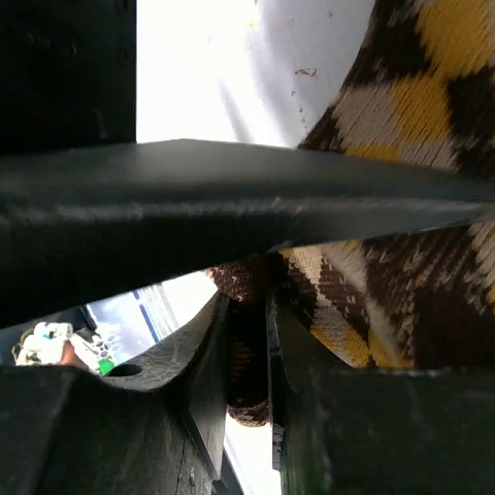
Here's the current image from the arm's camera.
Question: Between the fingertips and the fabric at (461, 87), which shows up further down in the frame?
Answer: the fingertips

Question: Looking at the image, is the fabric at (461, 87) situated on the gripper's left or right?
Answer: right

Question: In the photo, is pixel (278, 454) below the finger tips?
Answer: yes

